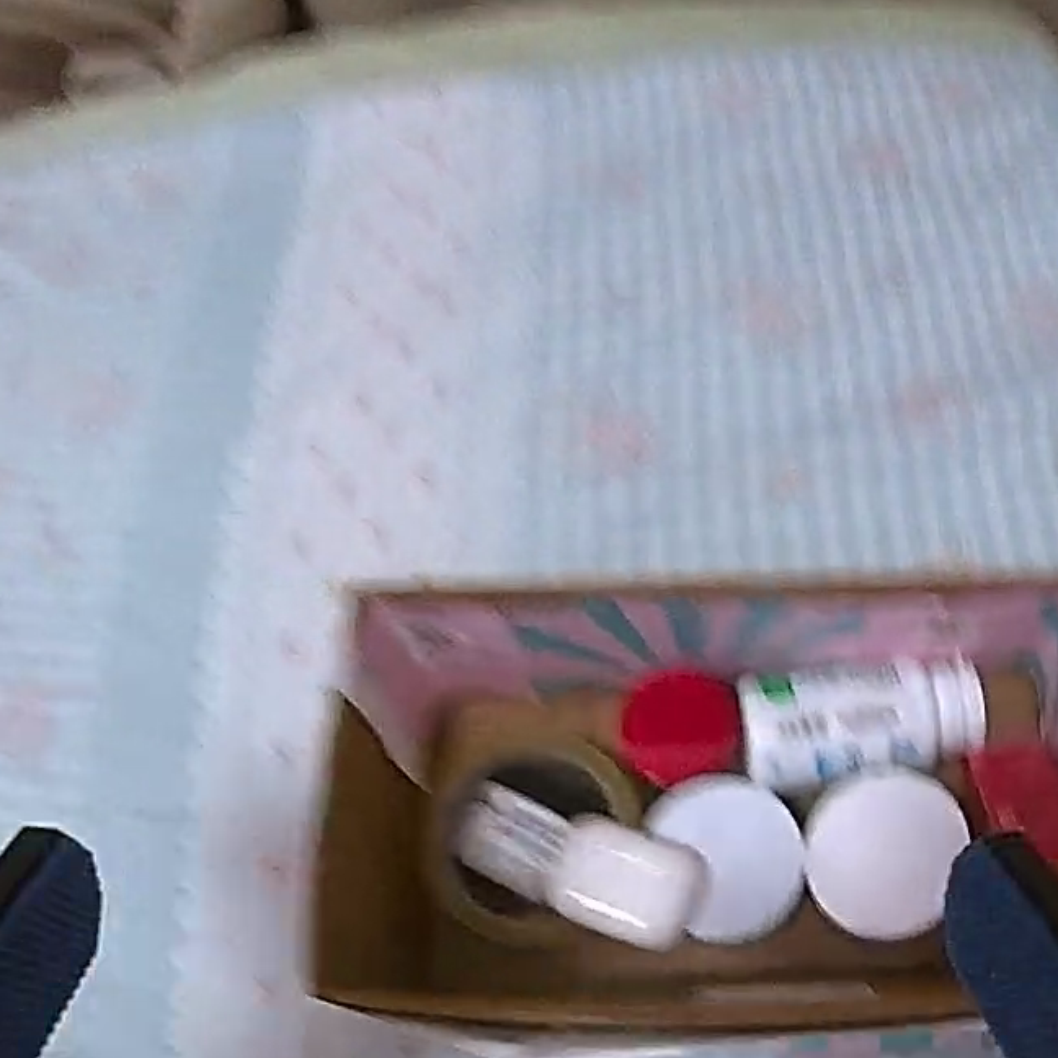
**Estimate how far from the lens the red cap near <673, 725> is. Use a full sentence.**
Along the camera's viewing axis, the red cap near <673, 725> is 16.1 inches out.

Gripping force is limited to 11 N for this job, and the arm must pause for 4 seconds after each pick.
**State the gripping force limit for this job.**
The gripping force limit is 11 N.

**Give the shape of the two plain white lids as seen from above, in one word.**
Round

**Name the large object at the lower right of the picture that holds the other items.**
An open cardboard box

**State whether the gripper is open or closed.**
The gripper is open.

